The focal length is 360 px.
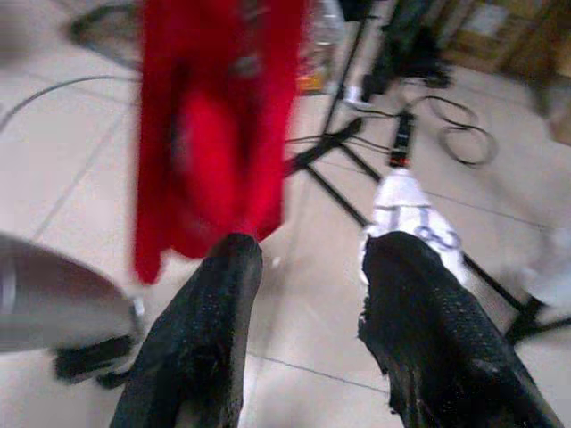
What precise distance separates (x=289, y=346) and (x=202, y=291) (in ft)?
2.436

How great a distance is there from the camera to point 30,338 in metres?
0.298

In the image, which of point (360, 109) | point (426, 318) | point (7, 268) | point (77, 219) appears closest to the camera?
point (426, 318)

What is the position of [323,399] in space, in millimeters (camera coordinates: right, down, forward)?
(77, 378, 713)

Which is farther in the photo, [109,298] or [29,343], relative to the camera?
[109,298]

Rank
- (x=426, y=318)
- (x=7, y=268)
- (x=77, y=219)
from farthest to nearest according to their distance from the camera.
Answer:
(x=77, y=219) → (x=7, y=268) → (x=426, y=318)

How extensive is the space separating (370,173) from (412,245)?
0.937m

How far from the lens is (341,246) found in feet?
2.919

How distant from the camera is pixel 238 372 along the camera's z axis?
70 mm

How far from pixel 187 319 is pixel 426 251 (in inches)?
2.16

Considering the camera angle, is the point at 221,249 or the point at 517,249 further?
the point at 517,249

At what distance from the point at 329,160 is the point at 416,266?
0.958 metres

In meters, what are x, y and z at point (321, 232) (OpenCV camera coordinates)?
(0.093, 0.055, 0.904)

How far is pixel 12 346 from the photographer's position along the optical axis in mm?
292

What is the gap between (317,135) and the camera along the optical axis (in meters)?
1.042

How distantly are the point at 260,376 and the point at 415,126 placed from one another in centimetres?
85.6

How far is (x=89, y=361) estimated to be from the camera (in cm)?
39.0

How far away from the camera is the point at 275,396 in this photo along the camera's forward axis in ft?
2.319

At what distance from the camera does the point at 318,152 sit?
3.293ft

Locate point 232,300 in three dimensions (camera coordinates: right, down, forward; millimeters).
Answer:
(-10, 17, 70)

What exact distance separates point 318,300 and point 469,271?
0.397 m

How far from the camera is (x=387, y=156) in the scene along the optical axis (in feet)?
3.400

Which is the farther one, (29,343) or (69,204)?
(69,204)
